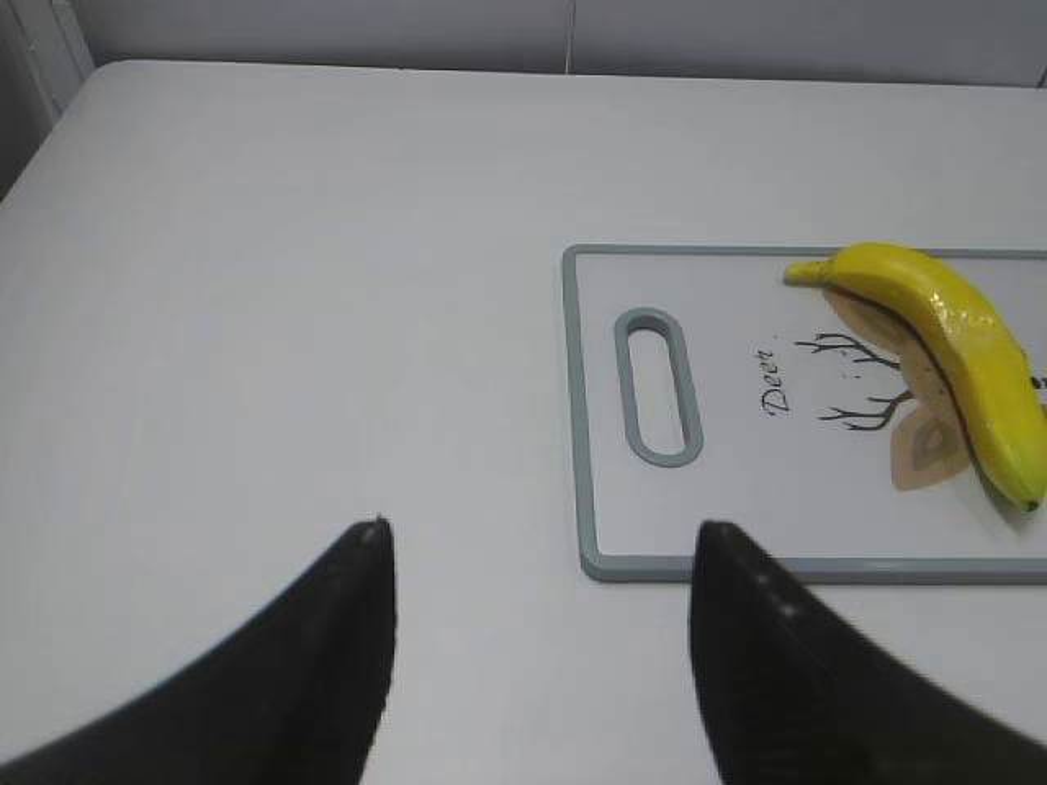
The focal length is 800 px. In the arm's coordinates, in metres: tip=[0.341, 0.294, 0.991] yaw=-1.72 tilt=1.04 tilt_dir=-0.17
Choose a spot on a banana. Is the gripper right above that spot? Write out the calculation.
Banana: at (984, 363)
Spot straight below the gripper: below the picture
Gap right in the picture: about 0.241 m
Gap up in the picture: about 0.218 m
Picture right, in the arm's axes = (cos(yaw), sin(yaw)) = (cos(-1.72), sin(-1.72)) = (-0.149, -0.989)
Picture up, in the arm's axes = (-sin(yaw), cos(yaw)) = (0.989, -0.149)
Move = gap right * picture right + gap up * picture up = 0.241 * (-0.149, -0.989) + 0.218 * (0.989, -0.149) = (0.180, -0.271) m
Goal = tip + move = (0.341, 0.294) + (0.180, -0.271) = (0.521, 0.023) m
Distance to move = sqrt(0.180^2 + (-0.271)^2) = 0.325 m
Lined up (within 0.02 m)? 0.325 >= 0.02, so no
